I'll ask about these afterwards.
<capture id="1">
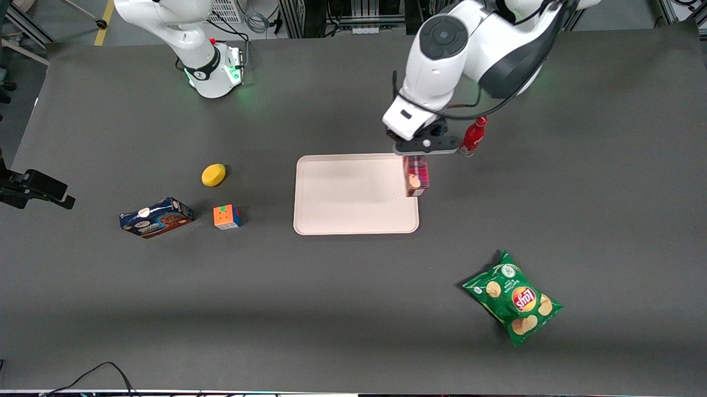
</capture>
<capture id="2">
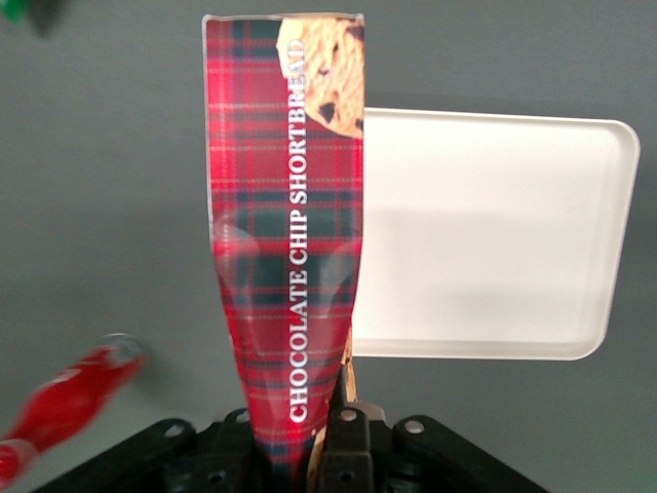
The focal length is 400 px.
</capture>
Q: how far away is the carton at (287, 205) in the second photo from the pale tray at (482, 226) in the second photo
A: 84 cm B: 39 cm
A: B
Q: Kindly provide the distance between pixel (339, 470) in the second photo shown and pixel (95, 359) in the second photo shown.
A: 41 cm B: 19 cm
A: A
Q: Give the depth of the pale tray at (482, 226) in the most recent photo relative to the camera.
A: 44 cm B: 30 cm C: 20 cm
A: A
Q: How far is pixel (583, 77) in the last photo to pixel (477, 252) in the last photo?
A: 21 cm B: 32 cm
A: A
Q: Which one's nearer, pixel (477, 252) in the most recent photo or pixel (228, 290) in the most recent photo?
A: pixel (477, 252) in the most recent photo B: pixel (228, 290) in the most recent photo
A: B
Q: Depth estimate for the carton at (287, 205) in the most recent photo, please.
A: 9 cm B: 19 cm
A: A
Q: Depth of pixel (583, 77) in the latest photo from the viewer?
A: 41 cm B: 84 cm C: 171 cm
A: A
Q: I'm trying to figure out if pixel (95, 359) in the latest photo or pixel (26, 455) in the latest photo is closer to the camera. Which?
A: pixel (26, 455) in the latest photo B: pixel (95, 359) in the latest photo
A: A
